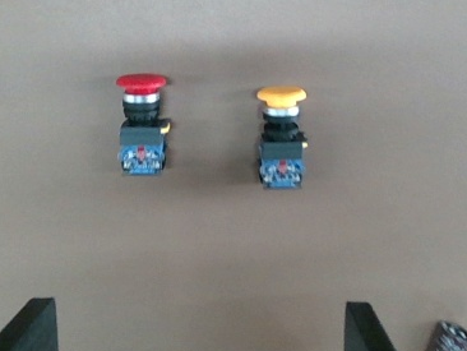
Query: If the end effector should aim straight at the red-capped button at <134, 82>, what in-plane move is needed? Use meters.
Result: 0.066 left and 0.074 up
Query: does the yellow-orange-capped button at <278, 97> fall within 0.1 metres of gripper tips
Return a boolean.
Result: false
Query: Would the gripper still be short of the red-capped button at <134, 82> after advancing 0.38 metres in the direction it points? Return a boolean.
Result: false
